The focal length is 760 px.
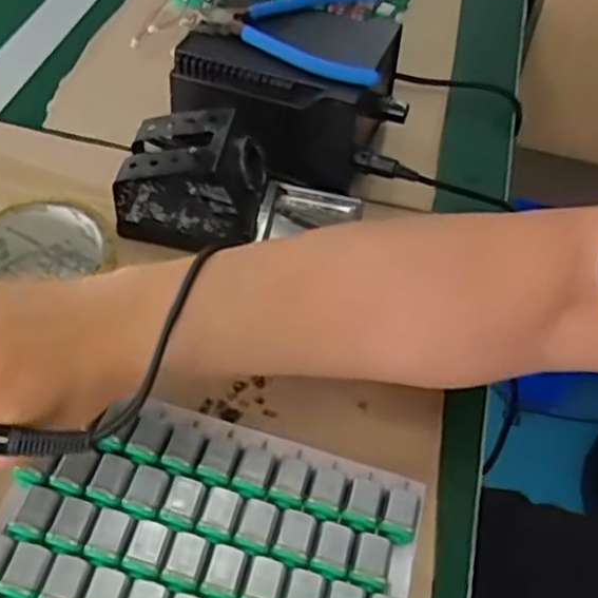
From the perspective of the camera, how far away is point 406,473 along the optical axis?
1.401 feet

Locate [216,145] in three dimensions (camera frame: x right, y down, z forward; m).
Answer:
(-0.052, -0.096, 0.470)

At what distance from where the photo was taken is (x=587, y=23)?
2.701 ft

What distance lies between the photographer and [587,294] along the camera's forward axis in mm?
392

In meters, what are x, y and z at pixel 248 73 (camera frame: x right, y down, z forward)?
(-0.035, -0.154, 0.513)

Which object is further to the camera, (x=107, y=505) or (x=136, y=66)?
(x=136, y=66)

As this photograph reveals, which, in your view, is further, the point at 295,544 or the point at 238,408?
the point at 238,408

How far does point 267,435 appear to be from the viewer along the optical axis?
425 millimetres

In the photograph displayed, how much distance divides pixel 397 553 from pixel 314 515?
0.147 ft

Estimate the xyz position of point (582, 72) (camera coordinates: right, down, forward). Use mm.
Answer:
(318, -256, 865)

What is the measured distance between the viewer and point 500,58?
858mm

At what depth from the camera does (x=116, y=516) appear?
375 millimetres

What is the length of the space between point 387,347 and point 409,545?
0.10m

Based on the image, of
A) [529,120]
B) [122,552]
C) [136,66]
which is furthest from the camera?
[529,120]

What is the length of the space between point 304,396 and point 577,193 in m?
0.58

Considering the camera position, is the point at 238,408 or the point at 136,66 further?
the point at 136,66

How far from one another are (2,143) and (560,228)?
39.3 centimetres

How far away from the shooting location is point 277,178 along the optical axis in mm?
546

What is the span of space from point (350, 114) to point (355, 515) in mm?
260

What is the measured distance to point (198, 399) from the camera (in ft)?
1.44

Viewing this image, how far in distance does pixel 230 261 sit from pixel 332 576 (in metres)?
0.16

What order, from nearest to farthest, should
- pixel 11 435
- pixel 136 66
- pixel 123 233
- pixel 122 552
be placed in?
pixel 11 435 → pixel 122 552 → pixel 123 233 → pixel 136 66

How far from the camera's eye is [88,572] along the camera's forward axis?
356 millimetres
